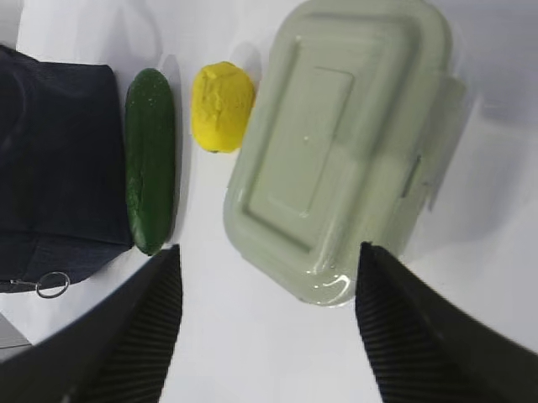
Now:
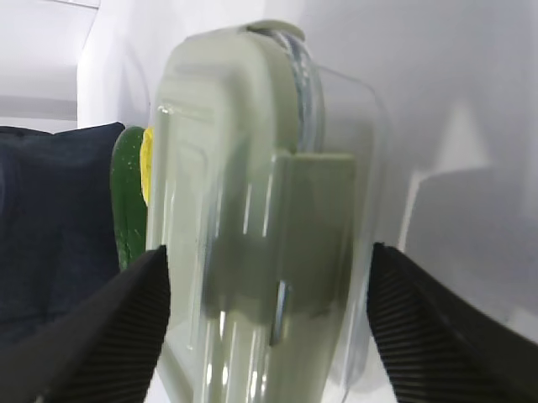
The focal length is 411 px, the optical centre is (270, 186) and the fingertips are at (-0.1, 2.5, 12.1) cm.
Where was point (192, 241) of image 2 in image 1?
[324, 136]
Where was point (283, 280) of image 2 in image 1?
[423, 154]
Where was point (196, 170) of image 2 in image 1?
[336, 86]
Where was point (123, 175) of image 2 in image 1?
[143, 109]
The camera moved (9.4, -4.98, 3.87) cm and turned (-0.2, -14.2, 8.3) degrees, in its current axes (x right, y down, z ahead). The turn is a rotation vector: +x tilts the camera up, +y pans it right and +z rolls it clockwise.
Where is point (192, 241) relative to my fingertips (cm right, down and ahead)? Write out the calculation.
Match in image 1: (324, 136)
Lens distortion: small
With the camera's turn undone = (324, 136) rotated by (0.2, 14.2, -8.3) degrees = (424, 116)
Shift in x = 424 - 192 = 232 px
Pixels from centre = 424 - 270 = 154 px
Depth = (focal length × move right - pixels from centre × move ahead) / shift = (411 × 9.4 - 154 × 3.87) / 232 = (3863.4 - 595.98) / 232 = 3267.42 / 232 = 14.1 cm
Right of the camera = (x - centre x) × depth / focal length = (192 - 270) × 14.1 / 411 = -2.7 cm
Down from the camera = (y - centre y) × depth / focal length = (241 - 186) × 14.1 / 411 = 1.9 cm
Offset = (right, down, depth) - fingertips = (-2.7, 1.9, 14.1) - (-0.1, 2.5, 12.1) = (-2.6, -0.6, 2.0) cm
Between the fingers? no
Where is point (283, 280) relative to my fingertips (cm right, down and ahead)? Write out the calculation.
Match in image 1: (423, 154)
Lens distortion: small
With the camera's turn undone = (423, 154) rotated by (0.2, 14.2, -8.3) degrees = (546, 115)
Shift in x = 546 - 283 = 263 px
Pixels from centre = 546 - 270 = 276 px
Depth = (focal length × move right - pixels from centre × move ahead) / shift = (411 × 9.4 - 276 × 3.87) / 263 = (3863.4 - 1068.12) / 263 = 2795.28 / 263 = 10.6 cm
Right of the camera = (x - centre x) × depth / focal length = (283 - 270) × 10.6 / 411 = 0.3 cm
Down from the camera = (y - centre y) × depth / focal length = (280 - 186) × 10.6 / 411 = 2.4 cm
Offset = (right, down, depth) - fingertips = (0.3, 2.4, 10.6) - (-0.1, 2.5, 12.1) = (0.4, -0.1, -1.5) cm
Between the fingers? yes
